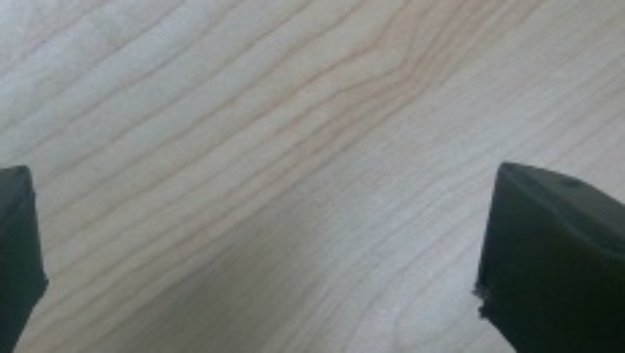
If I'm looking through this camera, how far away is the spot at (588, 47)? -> I'd say 17.4 centimetres.
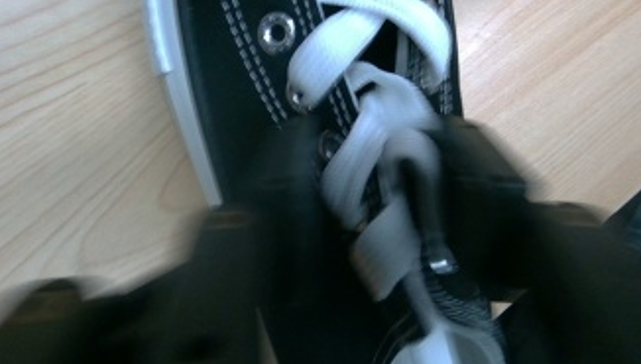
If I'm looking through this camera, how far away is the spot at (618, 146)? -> I'd say 19.8 centimetres.
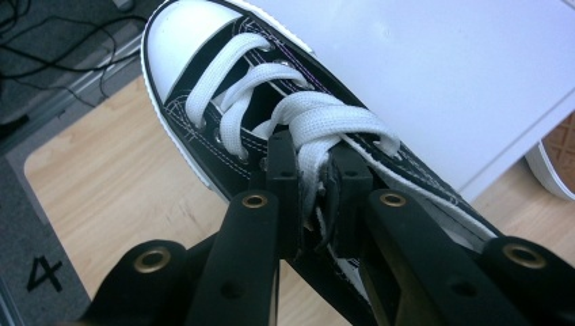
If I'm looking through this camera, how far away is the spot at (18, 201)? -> I'd say 114.7 centimetres.
